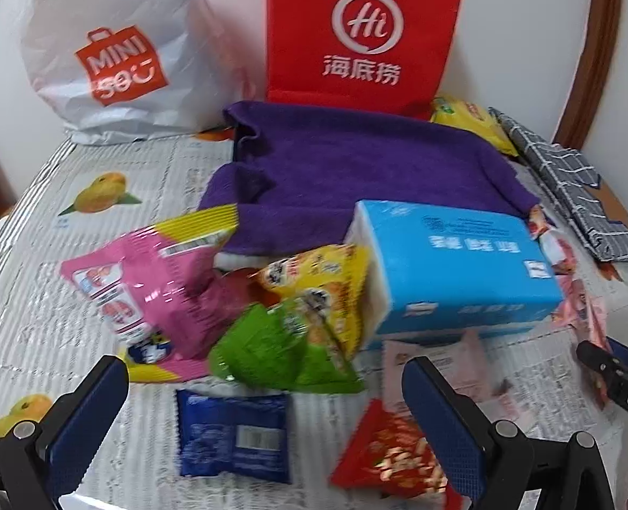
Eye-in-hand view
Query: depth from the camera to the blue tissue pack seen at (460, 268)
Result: 18.6 centimetres
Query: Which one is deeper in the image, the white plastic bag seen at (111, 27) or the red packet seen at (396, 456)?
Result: the white plastic bag
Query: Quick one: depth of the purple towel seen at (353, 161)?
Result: 35.7 centimetres
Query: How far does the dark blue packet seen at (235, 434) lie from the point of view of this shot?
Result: 14.2 centimetres
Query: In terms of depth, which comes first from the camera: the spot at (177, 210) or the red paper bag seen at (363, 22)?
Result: the spot at (177, 210)
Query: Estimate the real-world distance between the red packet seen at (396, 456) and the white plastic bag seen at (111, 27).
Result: 41.1 centimetres
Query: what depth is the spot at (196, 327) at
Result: 15.2 centimetres
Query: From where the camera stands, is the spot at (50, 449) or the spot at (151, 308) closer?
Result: the spot at (50, 449)
